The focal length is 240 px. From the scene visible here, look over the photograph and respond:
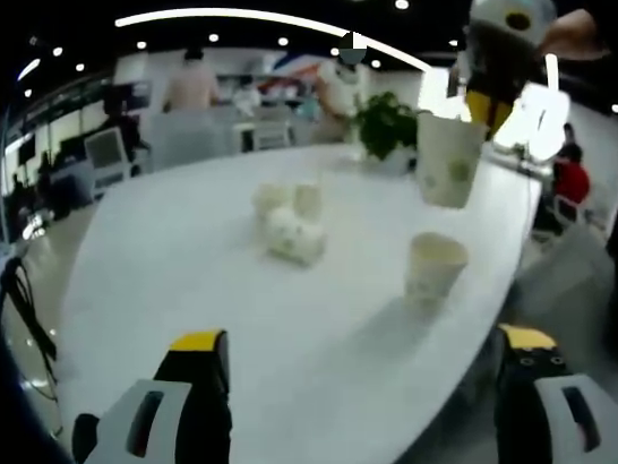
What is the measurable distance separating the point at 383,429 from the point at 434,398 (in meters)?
0.062

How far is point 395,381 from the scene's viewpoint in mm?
198

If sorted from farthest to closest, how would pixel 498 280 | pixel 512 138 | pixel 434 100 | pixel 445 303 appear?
pixel 434 100, pixel 512 138, pixel 498 280, pixel 445 303

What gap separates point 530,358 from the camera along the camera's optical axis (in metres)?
0.049

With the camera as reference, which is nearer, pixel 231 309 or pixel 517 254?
pixel 231 309

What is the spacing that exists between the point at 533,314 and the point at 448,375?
17.6 cm

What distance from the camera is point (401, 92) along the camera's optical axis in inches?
196.34

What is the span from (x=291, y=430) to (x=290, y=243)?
0.255 m

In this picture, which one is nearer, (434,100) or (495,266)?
(495,266)

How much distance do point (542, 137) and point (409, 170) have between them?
380.1 centimetres

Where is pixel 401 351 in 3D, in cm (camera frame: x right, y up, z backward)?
(9.7, -13.4, -23.0)

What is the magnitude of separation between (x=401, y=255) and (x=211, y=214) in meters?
0.427

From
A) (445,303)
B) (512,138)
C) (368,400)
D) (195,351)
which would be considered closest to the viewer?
(195,351)

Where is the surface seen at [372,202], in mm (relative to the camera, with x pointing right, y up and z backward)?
(167, 79, -615)

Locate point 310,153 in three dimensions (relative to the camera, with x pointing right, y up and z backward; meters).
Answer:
(0.001, 0.398, -1.185)

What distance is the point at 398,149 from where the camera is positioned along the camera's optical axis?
827 mm

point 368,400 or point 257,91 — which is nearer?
point 368,400

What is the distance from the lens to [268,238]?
0.382m

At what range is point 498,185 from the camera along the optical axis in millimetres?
906

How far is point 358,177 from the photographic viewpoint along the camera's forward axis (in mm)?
825

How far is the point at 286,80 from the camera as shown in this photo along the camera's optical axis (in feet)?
15.499

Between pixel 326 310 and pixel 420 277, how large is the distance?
12.2cm

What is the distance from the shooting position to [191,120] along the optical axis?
3.202ft
